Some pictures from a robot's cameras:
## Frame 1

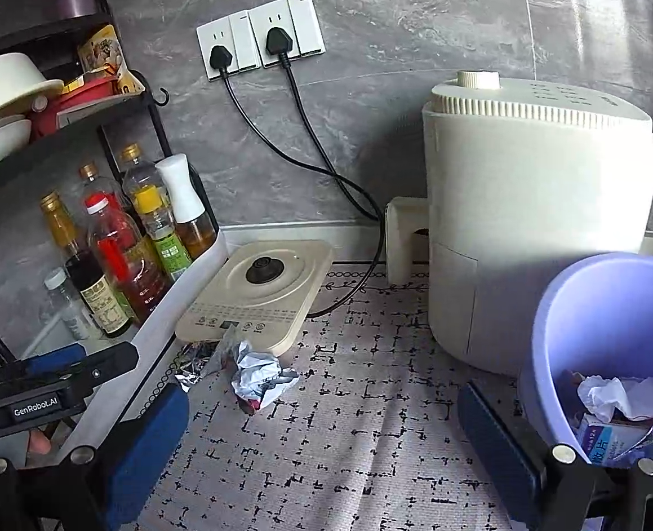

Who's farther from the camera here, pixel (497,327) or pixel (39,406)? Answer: pixel (497,327)
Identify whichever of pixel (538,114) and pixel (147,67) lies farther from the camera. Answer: pixel (147,67)
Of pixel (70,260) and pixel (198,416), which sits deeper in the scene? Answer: pixel (70,260)
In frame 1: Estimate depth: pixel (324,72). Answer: 15.5 in
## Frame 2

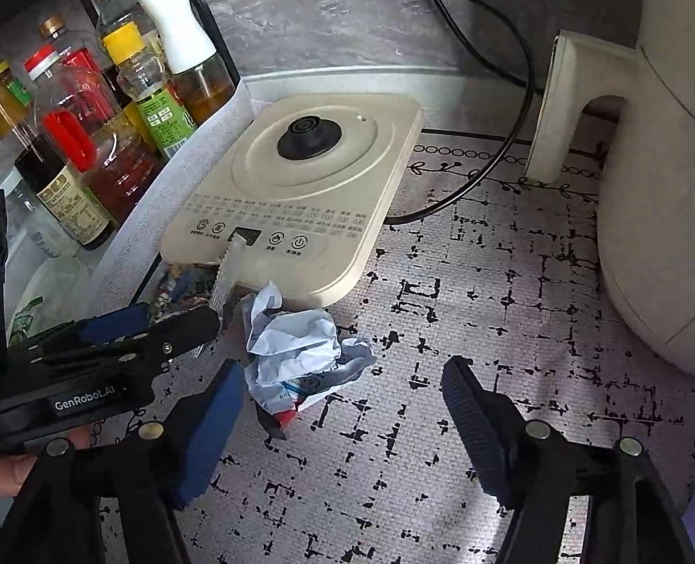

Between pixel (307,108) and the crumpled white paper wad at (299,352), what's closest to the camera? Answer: the crumpled white paper wad at (299,352)
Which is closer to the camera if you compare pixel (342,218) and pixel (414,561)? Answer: pixel (414,561)
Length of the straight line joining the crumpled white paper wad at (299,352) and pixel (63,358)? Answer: 4.2 in
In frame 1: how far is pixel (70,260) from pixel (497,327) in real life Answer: 21.3 in
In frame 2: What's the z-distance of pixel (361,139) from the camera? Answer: 10.4 in
